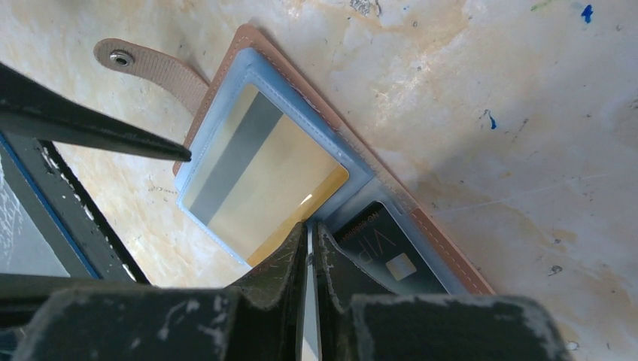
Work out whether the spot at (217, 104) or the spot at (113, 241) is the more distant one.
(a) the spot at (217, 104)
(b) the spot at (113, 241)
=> b
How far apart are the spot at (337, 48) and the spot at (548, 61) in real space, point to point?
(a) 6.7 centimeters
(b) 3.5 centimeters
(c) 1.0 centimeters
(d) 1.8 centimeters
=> a
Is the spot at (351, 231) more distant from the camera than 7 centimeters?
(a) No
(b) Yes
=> b
